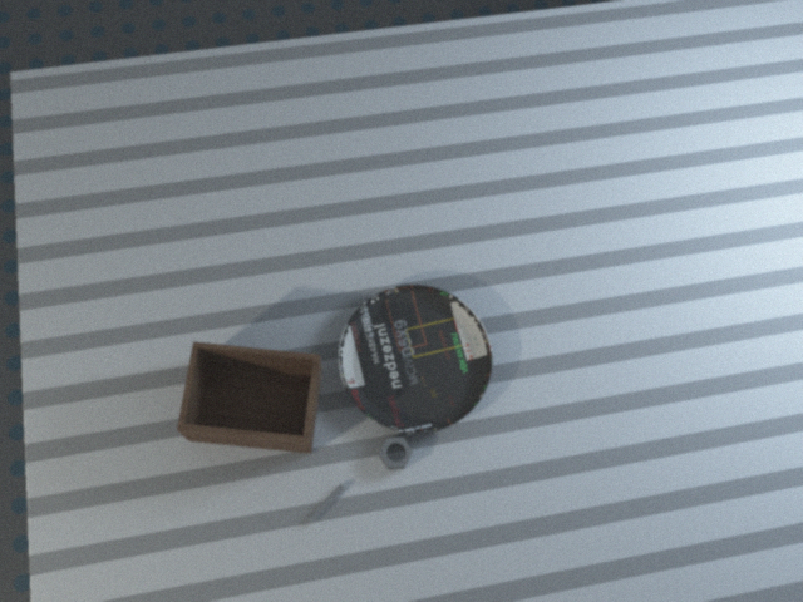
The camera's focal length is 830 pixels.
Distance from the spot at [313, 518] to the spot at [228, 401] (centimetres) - 13 cm
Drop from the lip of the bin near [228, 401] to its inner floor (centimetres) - 5 cm
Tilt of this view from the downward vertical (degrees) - 20°
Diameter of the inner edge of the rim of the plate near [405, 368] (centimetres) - 14 cm
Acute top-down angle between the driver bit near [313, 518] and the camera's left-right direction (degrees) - 47°
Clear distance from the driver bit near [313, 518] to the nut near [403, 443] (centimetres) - 4 cm
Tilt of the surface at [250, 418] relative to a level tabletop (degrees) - 0°
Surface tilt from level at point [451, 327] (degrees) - 0°
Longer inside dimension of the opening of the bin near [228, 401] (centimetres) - 10 cm
